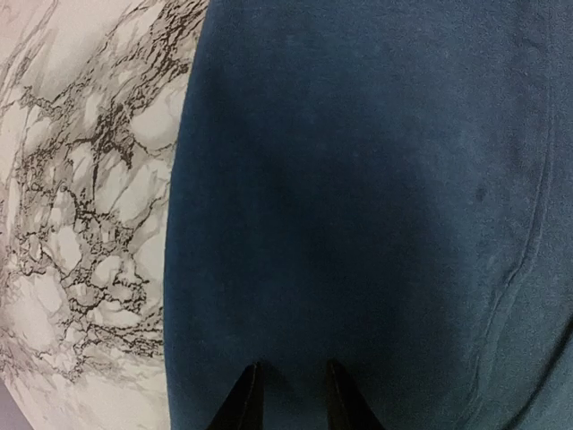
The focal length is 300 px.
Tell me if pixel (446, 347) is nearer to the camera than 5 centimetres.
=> No
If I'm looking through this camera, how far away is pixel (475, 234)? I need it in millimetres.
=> 78 millimetres
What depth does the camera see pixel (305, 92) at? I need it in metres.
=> 0.085 metres
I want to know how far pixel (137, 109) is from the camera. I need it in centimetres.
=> 10.1 centimetres
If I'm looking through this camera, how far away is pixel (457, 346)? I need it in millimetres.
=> 83 millimetres
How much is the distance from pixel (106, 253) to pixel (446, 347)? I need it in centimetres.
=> 13.8 centimetres
